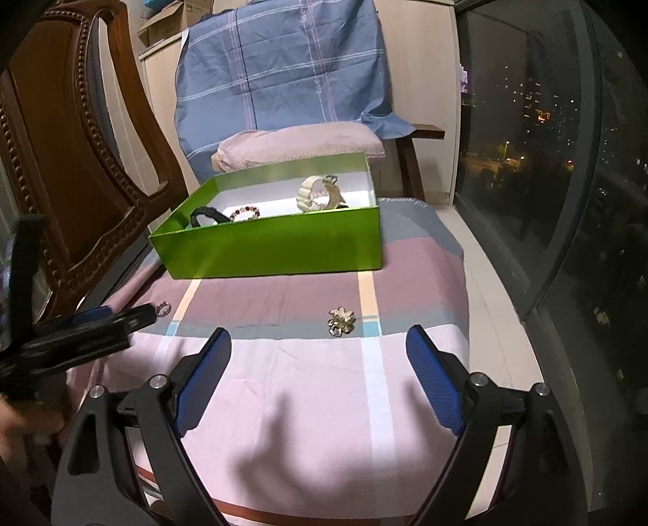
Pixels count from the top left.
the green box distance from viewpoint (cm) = 24
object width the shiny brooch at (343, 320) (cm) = 2
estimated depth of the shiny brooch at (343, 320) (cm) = 20
